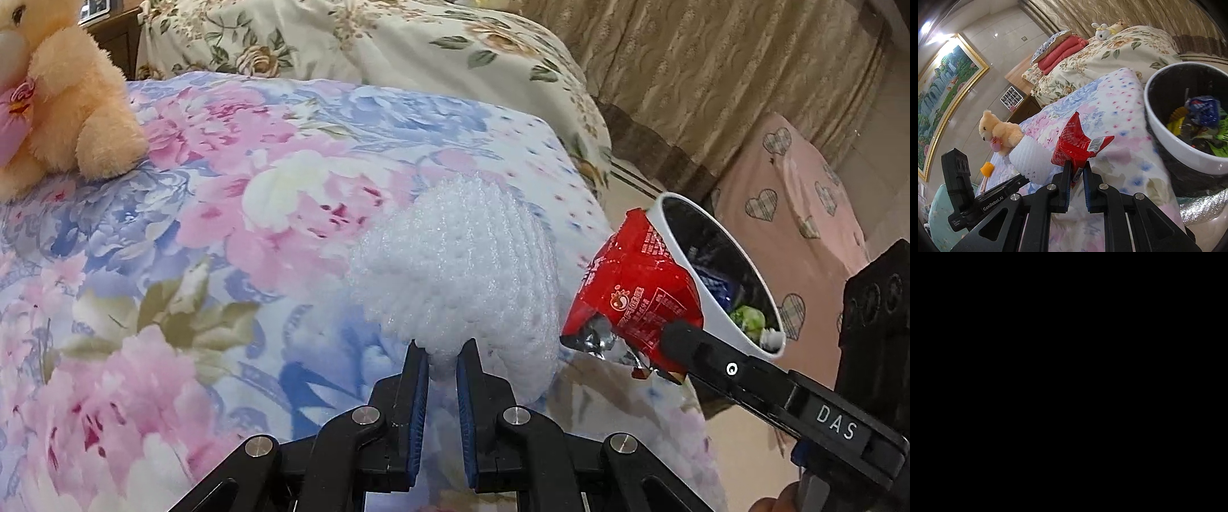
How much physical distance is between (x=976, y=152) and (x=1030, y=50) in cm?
178.5

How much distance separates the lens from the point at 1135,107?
0.187 m

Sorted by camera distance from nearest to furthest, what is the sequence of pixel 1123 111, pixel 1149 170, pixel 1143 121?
pixel 1149 170, pixel 1143 121, pixel 1123 111

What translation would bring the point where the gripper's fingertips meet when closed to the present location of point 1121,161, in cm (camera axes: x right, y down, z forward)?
(5.9, 0.1, 1.8)

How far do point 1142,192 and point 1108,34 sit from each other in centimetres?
110.0

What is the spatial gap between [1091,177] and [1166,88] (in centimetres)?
19.8

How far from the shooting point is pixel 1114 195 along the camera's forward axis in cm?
6.5

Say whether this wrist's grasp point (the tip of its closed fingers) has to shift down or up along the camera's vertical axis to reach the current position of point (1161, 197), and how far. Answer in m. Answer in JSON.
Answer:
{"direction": "down", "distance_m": 0.030}

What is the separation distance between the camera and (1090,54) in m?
0.696

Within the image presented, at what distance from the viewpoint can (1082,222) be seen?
12.0 centimetres

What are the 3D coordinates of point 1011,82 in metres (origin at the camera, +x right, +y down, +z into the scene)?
(-0.851, -0.667, 1.307)

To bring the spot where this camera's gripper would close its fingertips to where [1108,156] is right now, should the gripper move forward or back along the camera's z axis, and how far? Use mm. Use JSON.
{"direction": "forward", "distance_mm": 35}

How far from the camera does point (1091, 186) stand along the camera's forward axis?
7.7cm

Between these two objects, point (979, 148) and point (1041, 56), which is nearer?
point (1041, 56)

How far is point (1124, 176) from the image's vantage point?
130 millimetres

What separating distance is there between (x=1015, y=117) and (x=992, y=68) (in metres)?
0.902

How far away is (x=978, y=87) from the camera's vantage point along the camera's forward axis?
1122mm

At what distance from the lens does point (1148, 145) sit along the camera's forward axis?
133mm

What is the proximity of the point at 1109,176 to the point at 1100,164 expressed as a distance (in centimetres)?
2.4

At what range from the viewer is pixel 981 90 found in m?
1.160

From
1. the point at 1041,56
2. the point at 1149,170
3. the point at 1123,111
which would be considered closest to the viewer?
the point at 1149,170

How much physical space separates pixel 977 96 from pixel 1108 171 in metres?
1.763

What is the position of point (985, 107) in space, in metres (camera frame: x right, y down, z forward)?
(-1.204, -0.348, 1.242)

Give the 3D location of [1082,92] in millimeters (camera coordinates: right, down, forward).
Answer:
(21, -128, 362)

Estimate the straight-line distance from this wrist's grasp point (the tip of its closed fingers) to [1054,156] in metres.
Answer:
0.029

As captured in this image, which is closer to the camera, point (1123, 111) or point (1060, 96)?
point (1123, 111)

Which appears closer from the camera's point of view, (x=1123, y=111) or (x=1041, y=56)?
(x=1123, y=111)
